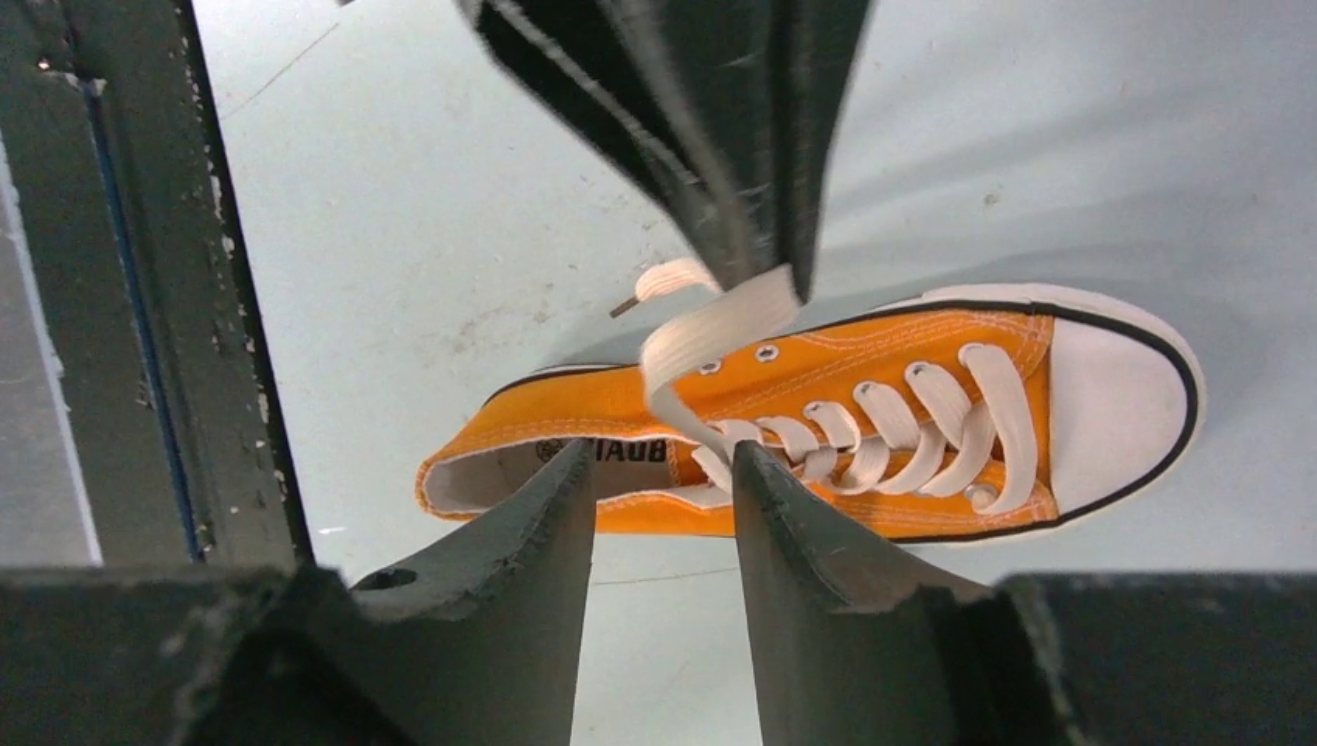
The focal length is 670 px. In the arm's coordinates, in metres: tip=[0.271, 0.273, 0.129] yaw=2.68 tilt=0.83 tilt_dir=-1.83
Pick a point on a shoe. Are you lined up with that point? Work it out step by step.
Shoe: at (985, 407)
Going straight down, the gripper lands at: (710, 413)
Gap right in the image ~ 0.083 m
Gap up in the image ~ 0.002 m
Image right, in the arm's axes = (cos(yaw), sin(yaw)) = (cos(2.68), sin(2.68)) = (-0.895, 0.445)
Image up, in the arm's axes = (-sin(yaw), cos(yaw)) = (-0.445, -0.895)
Move = gap right * image right + gap up * image up = 0.083 * (-0.895, 0.445) + 0.002 * (-0.445, -0.895) = (-0.075, 0.035) m
Target = tip + move = (0.271, 0.273) + (-0.075, 0.035) = (0.196, 0.308) m
Distance to move = sqrt((-0.075)**2 + 0.035**2) = 0.083 m
Lined up (within 0.02 m)? 0.083 >= 0.02, so no
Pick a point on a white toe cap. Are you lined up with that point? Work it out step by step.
White toe cap: at (1122, 423)
Going straight down, the gripper lands at: (710, 413)
Gap right in the image ~ 0.123 m
Gap up in the image ~ -0.002 m
Image right, in the arm's axes = (cos(yaw), sin(yaw)) = (cos(2.68), sin(2.68)) = (-0.895, 0.445)
Image up, in the arm's axes = (-sin(yaw), cos(yaw)) = (-0.445, -0.895)
Move = gap right * image right + gap up * image up = 0.123 * (-0.895, 0.445) + (-0.002) * (-0.445, -0.895) = (-0.109, 0.057) m
Target = tip + move = (0.271, 0.273) + (-0.109, 0.057) = (0.162, 0.330) m
Distance to move = sqrt((-0.109)**2 + 0.057**2) = 0.123 m
Lined up (within 0.02 m)? 0.123 >= 0.02, so no
